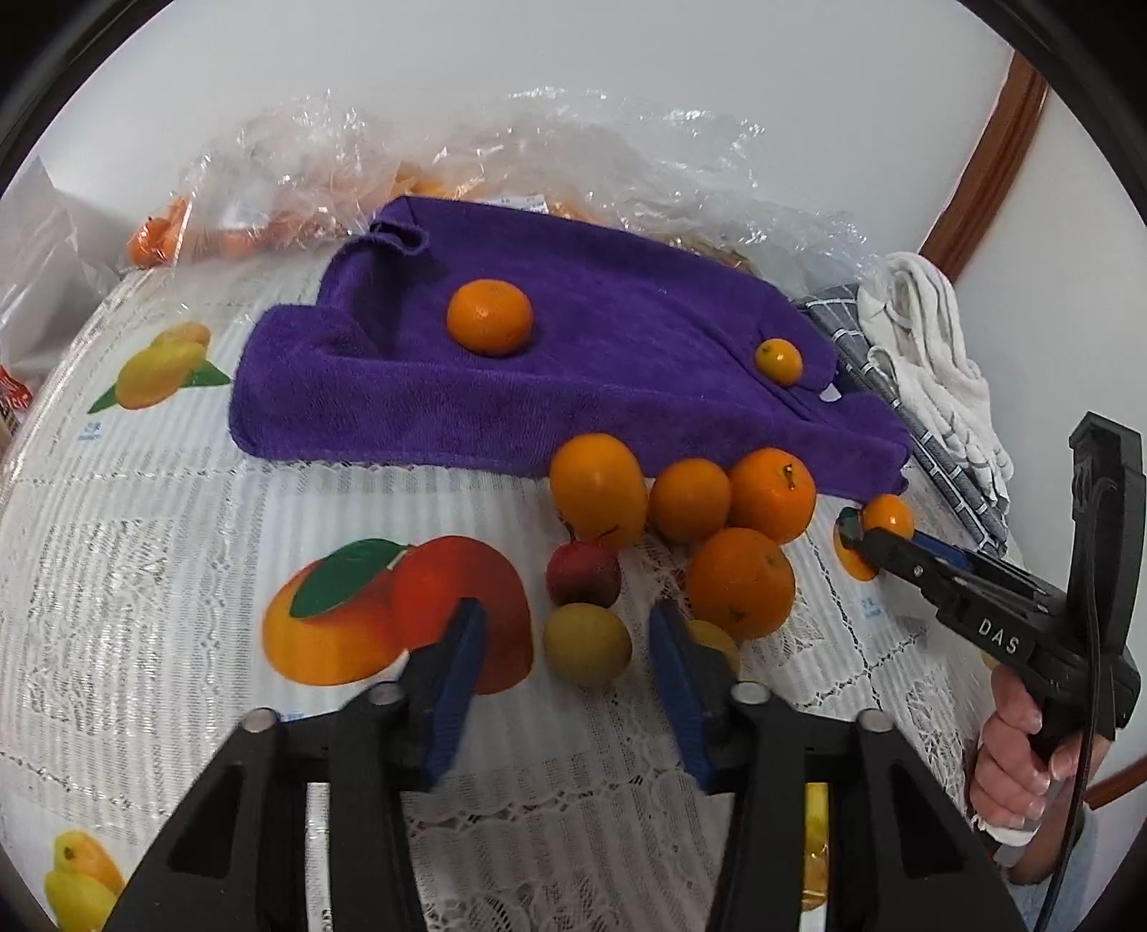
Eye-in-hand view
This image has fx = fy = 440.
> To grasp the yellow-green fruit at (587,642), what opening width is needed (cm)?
2.5
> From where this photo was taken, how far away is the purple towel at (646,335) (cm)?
25.5
